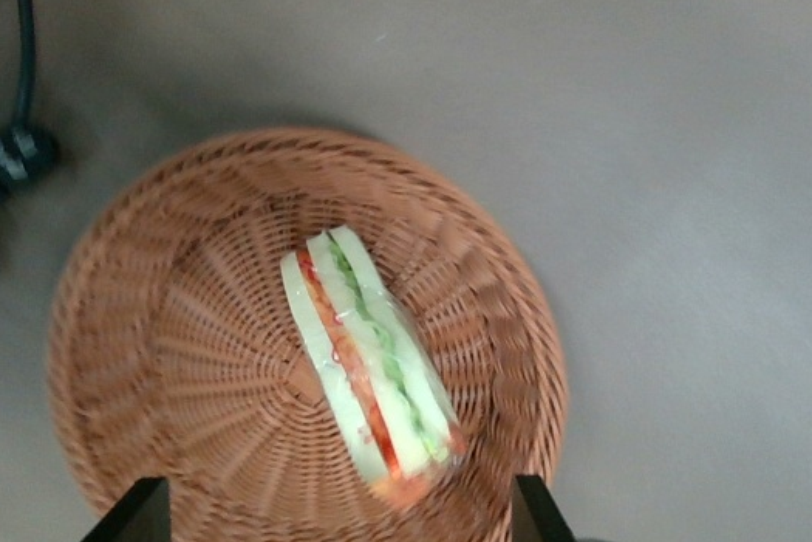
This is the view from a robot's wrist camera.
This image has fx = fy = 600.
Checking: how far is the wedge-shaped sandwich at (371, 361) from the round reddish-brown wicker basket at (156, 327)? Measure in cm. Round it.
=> 15
